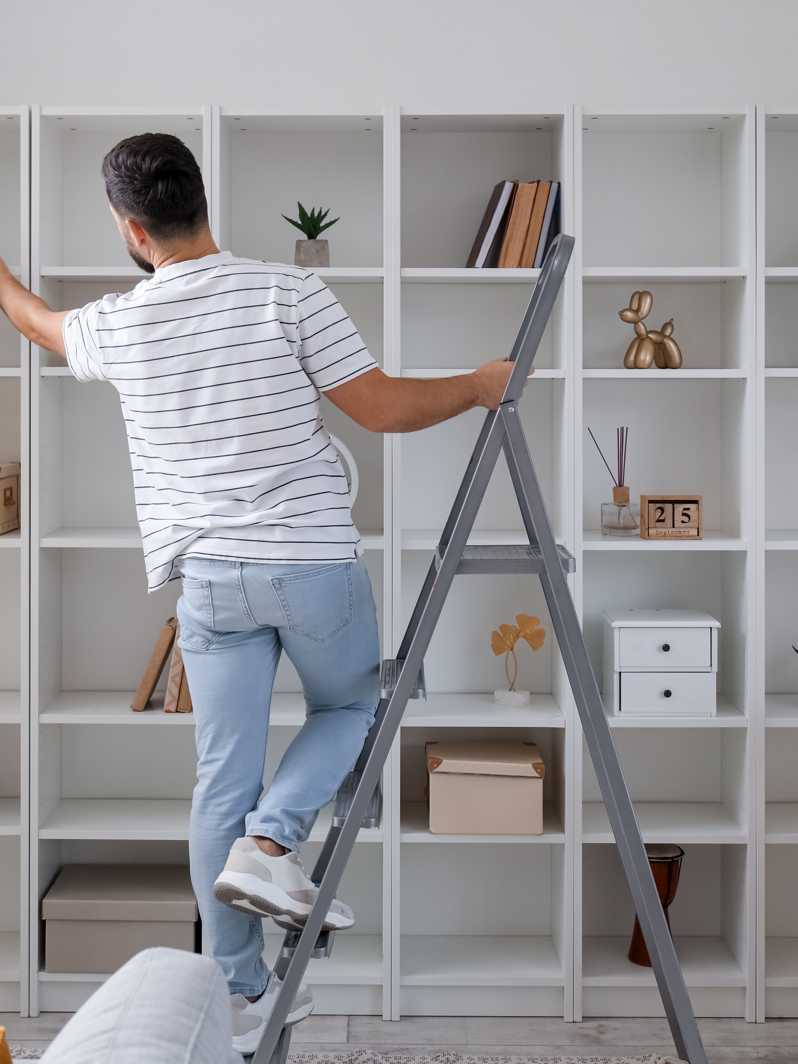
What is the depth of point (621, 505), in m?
2.816
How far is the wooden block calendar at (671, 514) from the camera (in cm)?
275.2
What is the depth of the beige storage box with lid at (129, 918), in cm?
275.0
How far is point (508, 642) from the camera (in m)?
2.803
